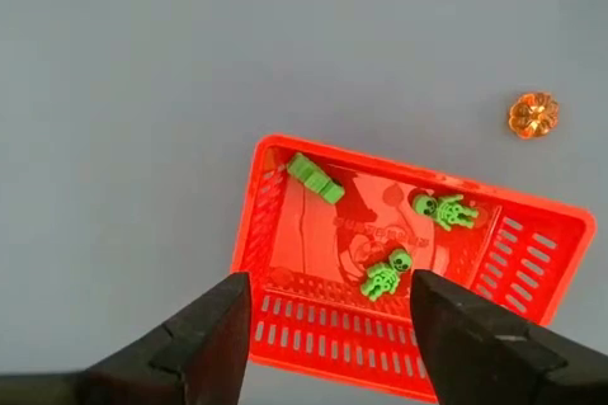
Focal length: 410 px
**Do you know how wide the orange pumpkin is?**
2.4 centimetres

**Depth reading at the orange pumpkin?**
20.8 centimetres

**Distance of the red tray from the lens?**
24.4 centimetres

